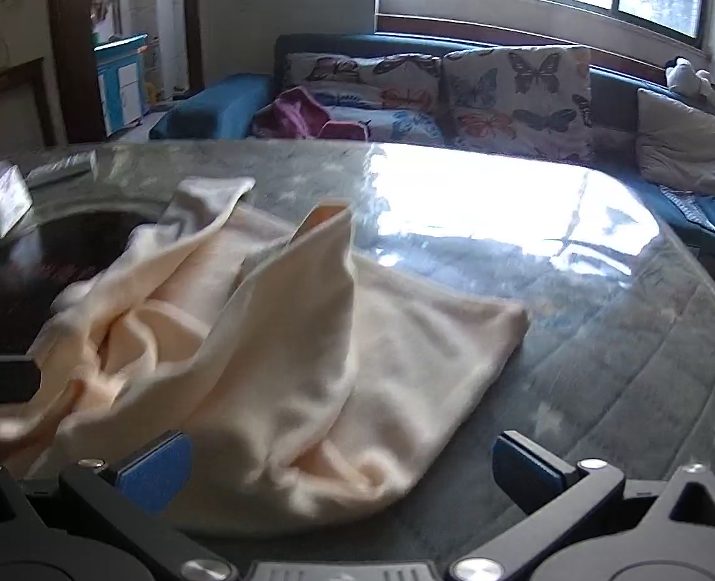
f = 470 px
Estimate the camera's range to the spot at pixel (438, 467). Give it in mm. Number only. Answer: 209
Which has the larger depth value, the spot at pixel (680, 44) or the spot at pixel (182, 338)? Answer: spot at pixel (680, 44)
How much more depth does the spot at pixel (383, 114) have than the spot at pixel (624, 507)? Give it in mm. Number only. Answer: 1557
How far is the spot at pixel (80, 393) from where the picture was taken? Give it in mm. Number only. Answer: 187
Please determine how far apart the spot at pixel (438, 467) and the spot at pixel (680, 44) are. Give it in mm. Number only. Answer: 3193
